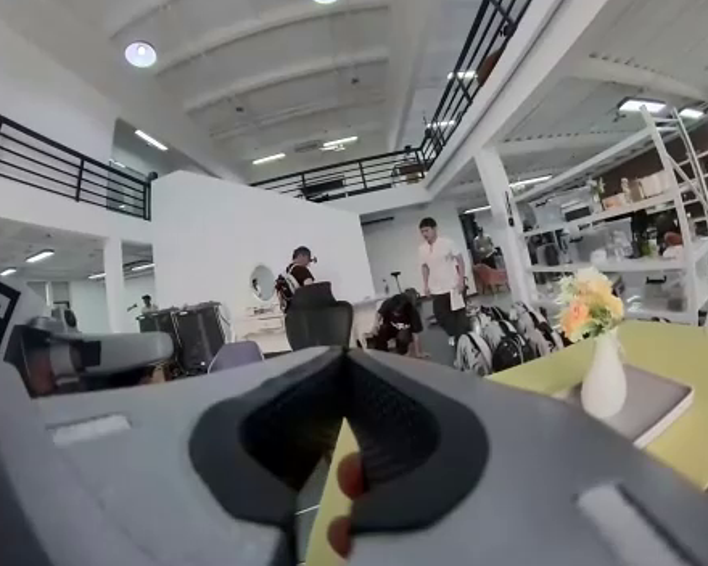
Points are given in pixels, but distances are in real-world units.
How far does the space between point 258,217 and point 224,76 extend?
4.04m

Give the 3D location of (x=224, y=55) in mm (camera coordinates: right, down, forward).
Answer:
(-2846, -4803, 3412)

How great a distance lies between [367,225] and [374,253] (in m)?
0.72

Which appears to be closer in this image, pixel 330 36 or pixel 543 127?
pixel 543 127

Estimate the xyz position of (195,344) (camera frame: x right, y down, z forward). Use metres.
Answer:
(-2.220, 0.963, 3.133)

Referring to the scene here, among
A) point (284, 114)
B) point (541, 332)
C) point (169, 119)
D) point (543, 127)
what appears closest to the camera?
point (541, 332)

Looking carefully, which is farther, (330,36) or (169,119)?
(169,119)

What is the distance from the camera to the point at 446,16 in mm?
3132

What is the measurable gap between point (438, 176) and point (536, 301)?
9.557 ft

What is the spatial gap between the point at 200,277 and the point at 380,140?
732.4cm

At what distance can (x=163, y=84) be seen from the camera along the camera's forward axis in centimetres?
355.5

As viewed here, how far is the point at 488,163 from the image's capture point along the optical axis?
8.774 ft

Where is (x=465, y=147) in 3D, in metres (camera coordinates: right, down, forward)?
(1.632, -1.869, 2.947)

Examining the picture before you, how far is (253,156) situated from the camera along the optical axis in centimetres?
718.8

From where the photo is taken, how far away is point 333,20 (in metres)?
3.20

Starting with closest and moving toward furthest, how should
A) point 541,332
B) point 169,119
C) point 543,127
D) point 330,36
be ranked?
point 541,332
point 543,127
point 330,36
point 169,119

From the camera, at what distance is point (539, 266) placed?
245.9 centimetres

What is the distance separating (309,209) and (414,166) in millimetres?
3150

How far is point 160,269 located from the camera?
370.4cm

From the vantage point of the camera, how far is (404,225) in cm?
605.3

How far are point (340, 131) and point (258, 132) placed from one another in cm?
269.8

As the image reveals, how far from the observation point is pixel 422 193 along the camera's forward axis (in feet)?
16.52

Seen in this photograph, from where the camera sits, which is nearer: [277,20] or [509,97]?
[509,97]
